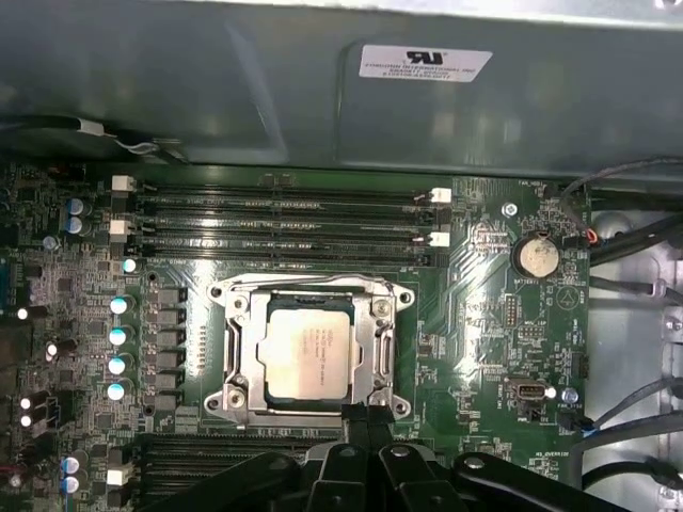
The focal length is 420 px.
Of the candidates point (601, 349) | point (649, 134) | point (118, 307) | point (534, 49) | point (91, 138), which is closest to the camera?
point (534, 49)

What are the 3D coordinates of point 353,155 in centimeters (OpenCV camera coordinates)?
(0.6, -4.9, 19.6)

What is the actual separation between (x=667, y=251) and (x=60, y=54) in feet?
0.975

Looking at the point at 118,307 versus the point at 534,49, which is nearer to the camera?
the point at 534,49

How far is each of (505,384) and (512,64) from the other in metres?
0.168

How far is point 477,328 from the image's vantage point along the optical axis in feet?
0.716

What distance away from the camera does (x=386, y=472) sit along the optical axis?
103mm

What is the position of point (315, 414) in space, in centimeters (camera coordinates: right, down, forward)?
(-1.3, 7.6, 20.8)

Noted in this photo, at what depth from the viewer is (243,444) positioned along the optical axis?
21.1cm

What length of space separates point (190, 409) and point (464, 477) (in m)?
0.153

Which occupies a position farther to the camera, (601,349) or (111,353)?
(601,349)

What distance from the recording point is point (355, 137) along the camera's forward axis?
0.550ft

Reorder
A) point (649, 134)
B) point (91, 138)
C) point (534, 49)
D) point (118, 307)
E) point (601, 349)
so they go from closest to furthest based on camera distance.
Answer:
point (534, 49) < point (649, 134) < point (91, 138) < point (118, 307) < point (601, 349)

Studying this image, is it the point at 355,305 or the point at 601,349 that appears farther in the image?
the point at 601,349

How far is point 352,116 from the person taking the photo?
144 millimetres

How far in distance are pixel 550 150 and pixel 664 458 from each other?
0.631ft

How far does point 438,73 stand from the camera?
109 mm

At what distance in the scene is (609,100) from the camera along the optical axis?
0.121 metres

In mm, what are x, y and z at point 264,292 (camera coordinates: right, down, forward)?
(-38, 15, 208)

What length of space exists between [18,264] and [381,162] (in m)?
0.188

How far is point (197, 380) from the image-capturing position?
0.213 m

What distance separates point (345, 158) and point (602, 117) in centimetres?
10.6

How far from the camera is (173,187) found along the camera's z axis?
0.689 ft
